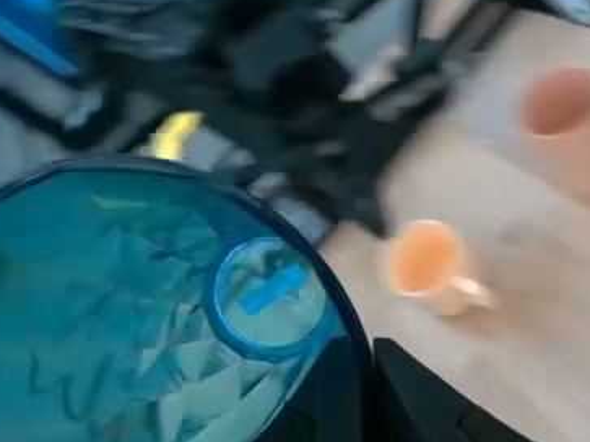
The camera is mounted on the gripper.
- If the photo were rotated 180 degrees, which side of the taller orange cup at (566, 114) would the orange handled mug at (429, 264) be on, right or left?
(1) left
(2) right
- 2
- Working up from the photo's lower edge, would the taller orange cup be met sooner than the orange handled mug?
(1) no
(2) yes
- 1
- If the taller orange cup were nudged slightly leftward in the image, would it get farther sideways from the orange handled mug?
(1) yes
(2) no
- 2
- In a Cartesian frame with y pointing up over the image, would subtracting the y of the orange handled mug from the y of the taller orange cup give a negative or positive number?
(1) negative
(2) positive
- 2
